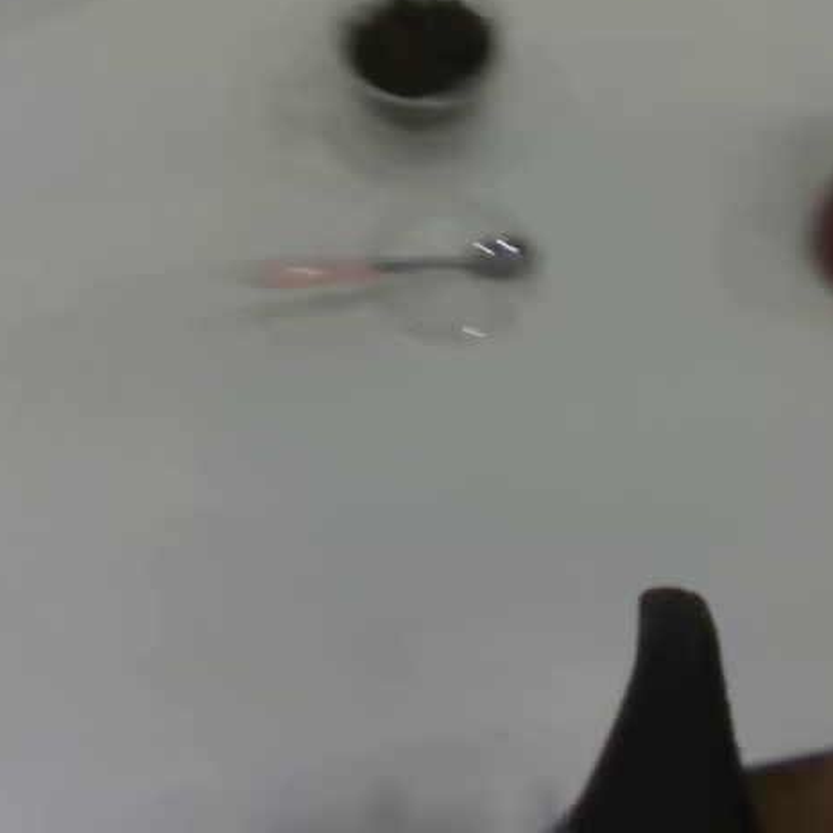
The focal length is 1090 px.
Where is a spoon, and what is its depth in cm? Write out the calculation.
Location: (504, 258)
Opposite edges: (272, 266), (533, 255)
Size in pixels = √((533 − 272)² + (266 − 255)²) = 261 px
Actual size ≈ 14.1 cm
Distance = focal length × actual size ÷ size in pixels = 1090 × 14.1 ÷ 261 = 58.9 cm
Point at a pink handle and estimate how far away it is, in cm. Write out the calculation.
Location: (296, 273)
Opposite edges: (260, 274), (377, 274)
Size in pixels = 377 − 260 = 117 px
Actual size ≈ 6.1 cm
Distance = focal length × actual size ÷ size in pixels = 1090 × 6.1 ÷ 117 = 56.8 cm
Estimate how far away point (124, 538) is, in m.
0.54
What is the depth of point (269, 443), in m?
0.56
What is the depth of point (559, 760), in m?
0.52
